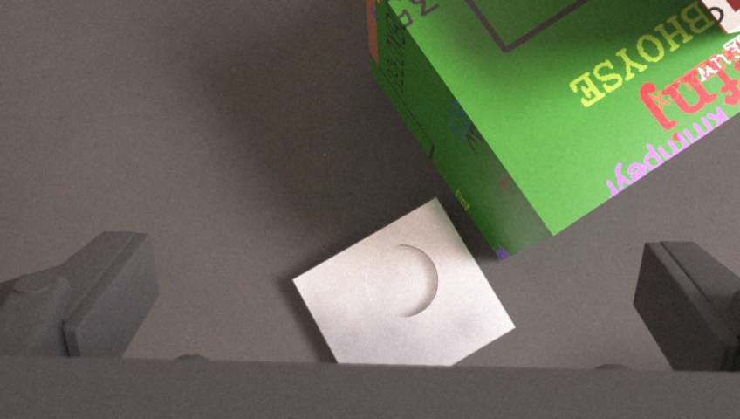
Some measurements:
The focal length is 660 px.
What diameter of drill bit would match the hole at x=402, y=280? Around 3.0 cm.
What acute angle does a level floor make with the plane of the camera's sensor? Around 9 degrees.
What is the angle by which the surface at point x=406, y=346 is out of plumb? Around 90 degrees.
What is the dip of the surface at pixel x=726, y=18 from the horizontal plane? Around 41 degrees.
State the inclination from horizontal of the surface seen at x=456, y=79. Around 0 degrees.
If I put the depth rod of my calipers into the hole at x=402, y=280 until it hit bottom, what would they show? Around 0.5 cm.
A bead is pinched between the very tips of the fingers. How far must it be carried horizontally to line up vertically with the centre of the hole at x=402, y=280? Around 0.7 cm.
